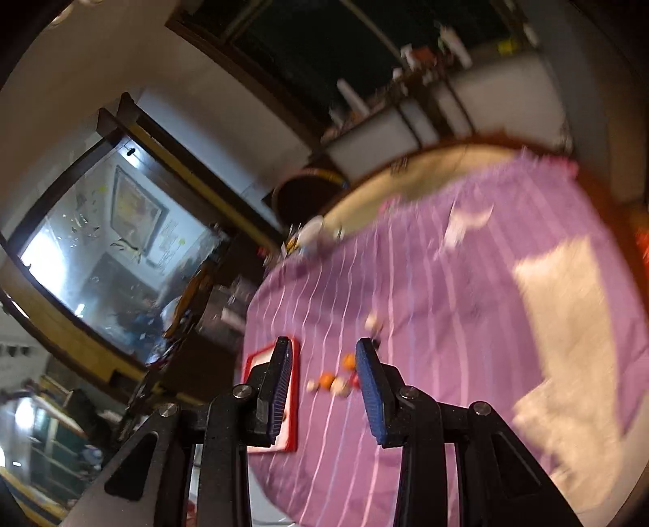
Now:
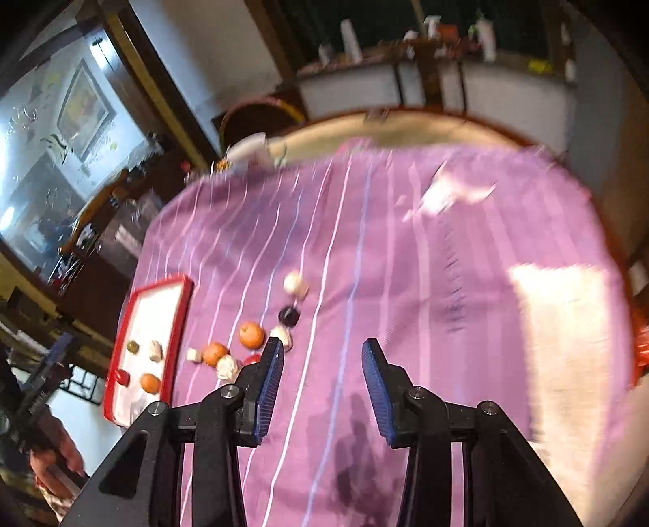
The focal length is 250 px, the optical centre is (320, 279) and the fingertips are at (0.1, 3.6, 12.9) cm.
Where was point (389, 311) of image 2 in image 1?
[434, 323]
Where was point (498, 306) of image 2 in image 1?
[505, 299]
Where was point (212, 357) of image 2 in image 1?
[327, 382]
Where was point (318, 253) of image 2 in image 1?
[384, 298]
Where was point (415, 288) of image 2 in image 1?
[447, 303]
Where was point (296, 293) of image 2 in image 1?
[375, 328]
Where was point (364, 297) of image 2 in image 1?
[418, 317]
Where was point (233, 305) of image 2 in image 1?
[333, 347]
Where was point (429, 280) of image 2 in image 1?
[455, 296]
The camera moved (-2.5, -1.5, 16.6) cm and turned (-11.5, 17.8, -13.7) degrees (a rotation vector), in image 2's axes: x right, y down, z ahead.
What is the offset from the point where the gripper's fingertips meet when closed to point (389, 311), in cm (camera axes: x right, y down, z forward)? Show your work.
In image 1: (434, 323)
Lens distortion: too large to triangulate
Depth by eye ≈ 26.9 cm
Right of the camera ≈ 7.7 cm
Down from the camera ≈ 3.5 cm
Offset = (right, down, depth) − fingertips = (7.7, 3.5, 26.9) − (0.1, 3.6, 12.9) = (7.6, -0.1, 14.0) cm
Would closing now pinch that exact spot? no
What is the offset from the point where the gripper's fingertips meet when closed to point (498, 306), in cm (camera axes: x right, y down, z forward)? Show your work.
In image 1: (505, 299)
Lens distortion: too large to triangulate
Depth by eye ≈ 23.1 cm
Right of the camera ≈ 20.3 cm
Down from the camera ≈ 3.0 cm
Offset = (right, down, depth) − fingertips = (20.3, 3.0, 23.1) − (0.1, 3.6, 12.9) = (20.2, -0.6, 10.2) cm
Would closing now pinch that exact spot? no
